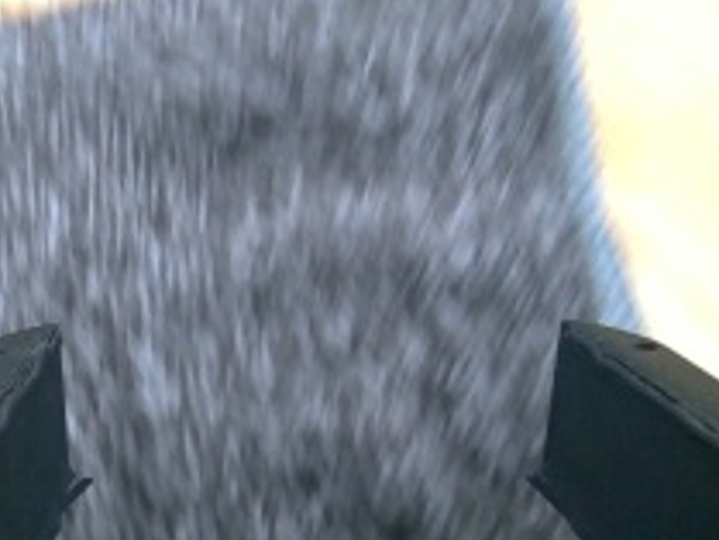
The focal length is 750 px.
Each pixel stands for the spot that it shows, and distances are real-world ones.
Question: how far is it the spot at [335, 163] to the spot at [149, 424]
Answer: 7.2 cm.

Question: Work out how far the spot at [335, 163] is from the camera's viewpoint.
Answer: 16.1 cm.

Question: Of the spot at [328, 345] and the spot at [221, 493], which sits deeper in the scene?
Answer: The spot at [328, 345].

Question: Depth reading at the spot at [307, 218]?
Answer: 14.9 cm.

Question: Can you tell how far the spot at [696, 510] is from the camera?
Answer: 7.6 cm.

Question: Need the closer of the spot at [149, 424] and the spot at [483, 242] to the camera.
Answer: The spot at [149, 424].

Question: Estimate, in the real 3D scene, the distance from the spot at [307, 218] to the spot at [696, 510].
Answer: 9.1 cm.

